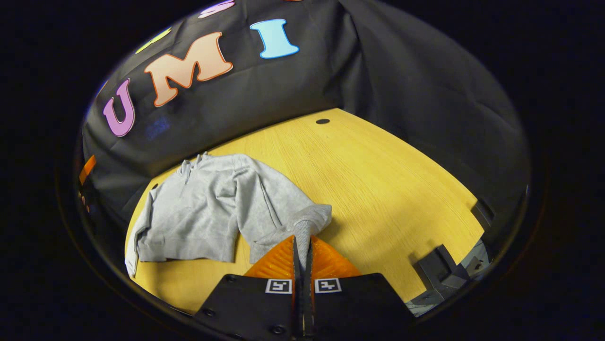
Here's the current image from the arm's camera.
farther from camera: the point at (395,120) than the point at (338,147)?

Yes

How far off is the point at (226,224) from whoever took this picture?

About 25.3 cm

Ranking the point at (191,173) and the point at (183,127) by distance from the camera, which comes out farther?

The point at (183,127)

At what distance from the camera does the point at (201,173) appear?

About 40.8 cm

